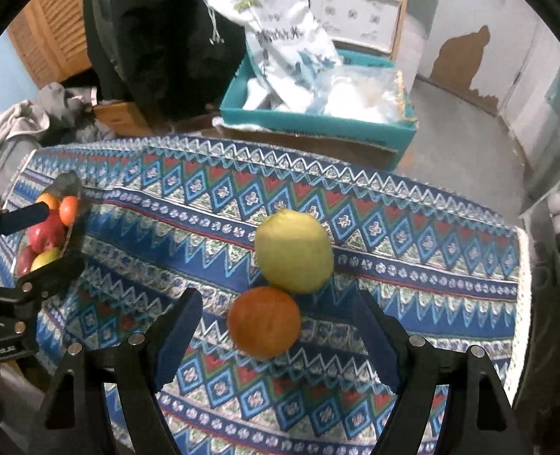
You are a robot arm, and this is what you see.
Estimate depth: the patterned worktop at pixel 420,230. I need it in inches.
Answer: About 9.4 inches.
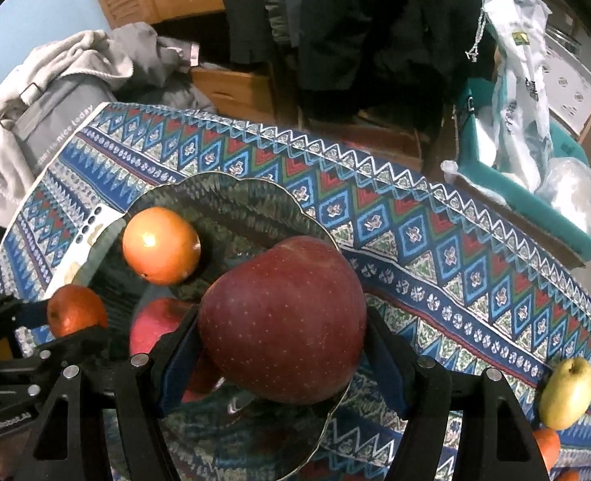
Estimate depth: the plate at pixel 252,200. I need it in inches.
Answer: About 8.8 inches.
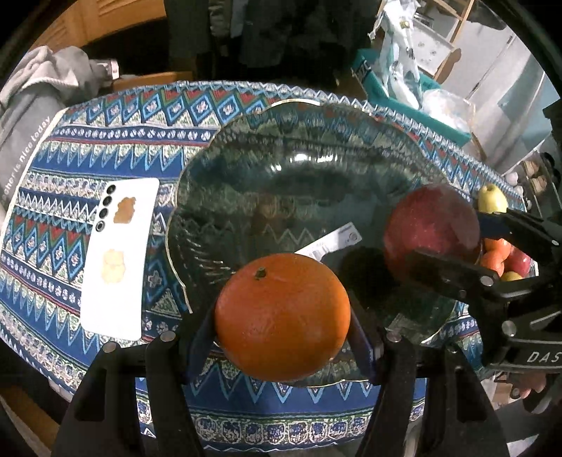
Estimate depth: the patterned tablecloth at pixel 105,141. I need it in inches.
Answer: About 7.5 inches.
